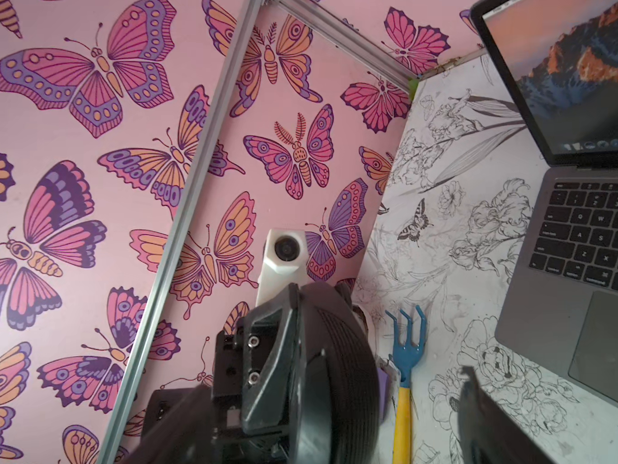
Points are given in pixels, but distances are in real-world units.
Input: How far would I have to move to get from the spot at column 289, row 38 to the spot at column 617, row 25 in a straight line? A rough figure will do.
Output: It's about 56cm.
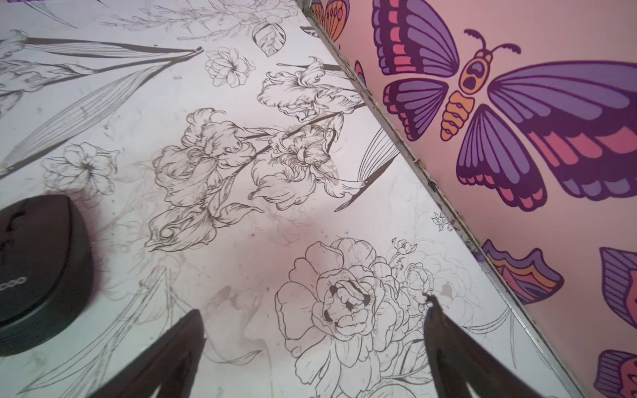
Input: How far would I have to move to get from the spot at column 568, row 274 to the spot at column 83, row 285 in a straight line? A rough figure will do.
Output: It's about 39cm.
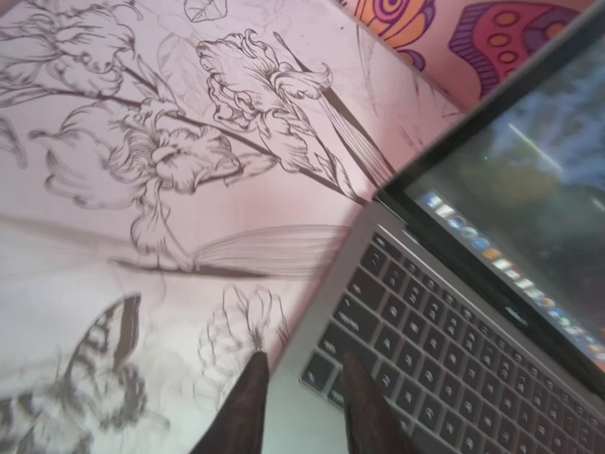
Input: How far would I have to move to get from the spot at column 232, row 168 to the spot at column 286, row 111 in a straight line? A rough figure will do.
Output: It's about 6cm.
